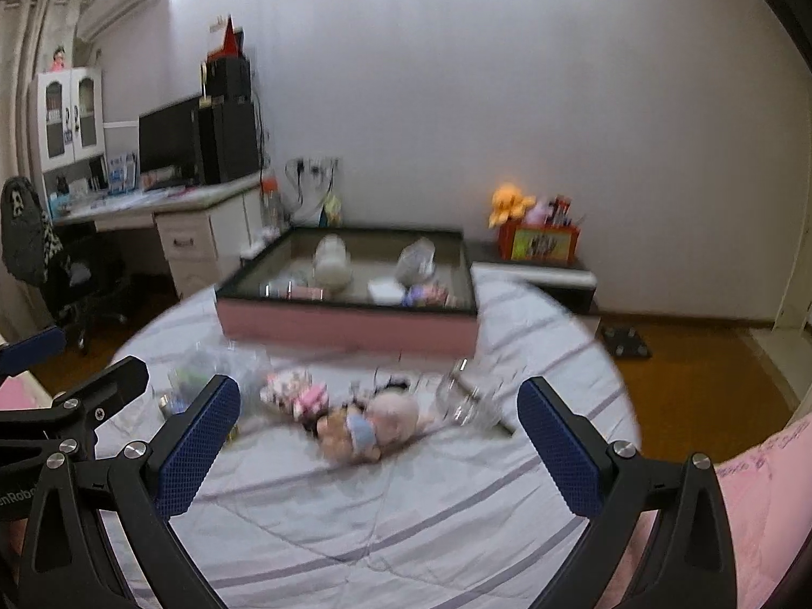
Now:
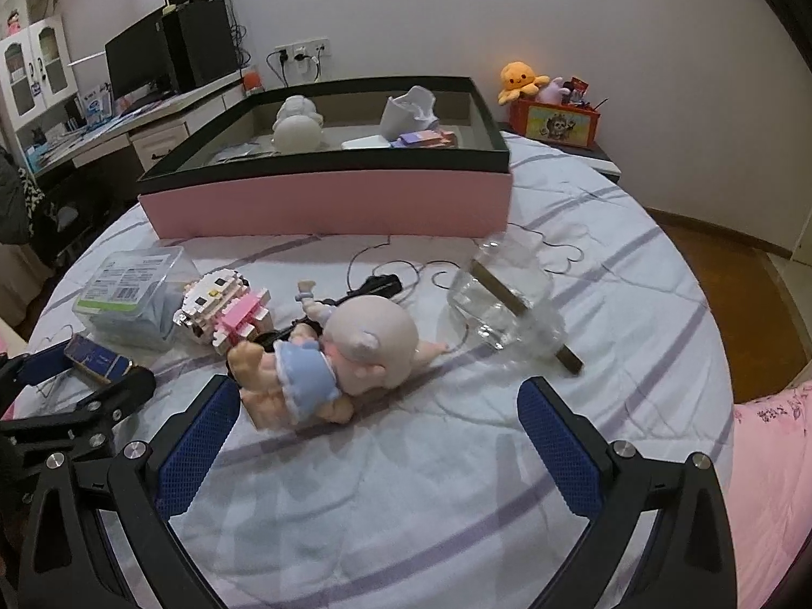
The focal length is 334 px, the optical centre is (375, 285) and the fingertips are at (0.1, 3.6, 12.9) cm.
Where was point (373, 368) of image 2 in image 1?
[397, 427]
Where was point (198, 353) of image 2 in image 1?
[276, 419]
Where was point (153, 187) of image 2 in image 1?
[230, 303]
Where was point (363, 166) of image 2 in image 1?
[389, 313]
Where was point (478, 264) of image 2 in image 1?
[454, 374]
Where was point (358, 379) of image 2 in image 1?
[388, 433]
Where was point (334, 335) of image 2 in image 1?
[374, 410]
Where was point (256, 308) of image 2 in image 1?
[321, 394]
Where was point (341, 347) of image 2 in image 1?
[379, 415]
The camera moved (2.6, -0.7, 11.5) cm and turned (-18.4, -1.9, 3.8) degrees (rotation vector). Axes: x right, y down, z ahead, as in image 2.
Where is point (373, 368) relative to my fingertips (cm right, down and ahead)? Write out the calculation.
Match in image 1: (397, 427)
Lens distortion: too large to triangulate
Depth by eye ≈ 11.6 cm
Right of the camera = (x − centre x) × depth ÷ focal length = (373 − 375) × 11.6 ÷ 334 = -0.1 cm
Down from the camera = (y − centre y) × depth ÷ focal length = (368 − 285) × 11.6 ÷ 334 = 2.9 cm
Offset = (right, down, depth) − fingertips = (-0.1, 2.9, 11.6) − (0.1, 3.6, 12.9) = (-0.2, -0.7, -1.3) cm
Is that point where the fingertips would close? maybe
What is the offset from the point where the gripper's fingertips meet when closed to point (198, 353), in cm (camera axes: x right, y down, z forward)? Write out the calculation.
Match in image 1: (276, 419)
Lens distortion: too large to triangulate
Depth by eye ≈ 15.3 cm
Right of the camera ≈ -9.2 cm
Down from the camera ≈ 3.5 cm
Offset = (right, down, depth) − fingertips = (-9.2, 3.5, 15.3) − (0.1, 3.6, 12.9) = (-9.3, -0.1, 2.4) cm
Is that point where the fingertips would close? no
